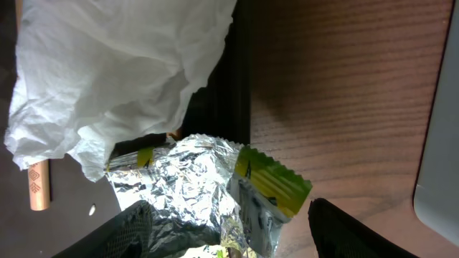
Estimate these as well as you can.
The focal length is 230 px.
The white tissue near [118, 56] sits three inches from the gripper's fingertips.
